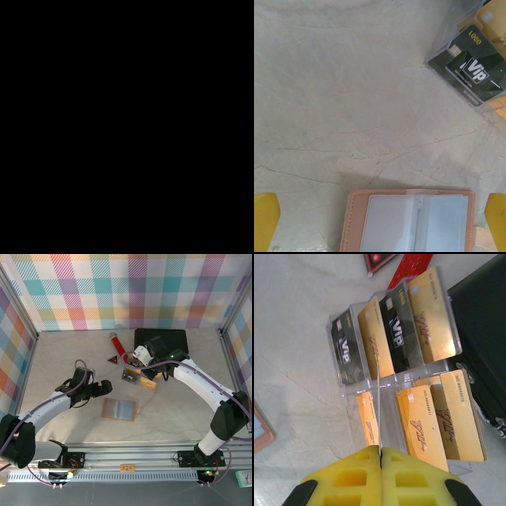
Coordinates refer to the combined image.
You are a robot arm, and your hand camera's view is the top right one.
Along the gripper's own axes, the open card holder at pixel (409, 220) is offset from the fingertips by 0.028 m right, 0.098 m down and 0.072 m forward.
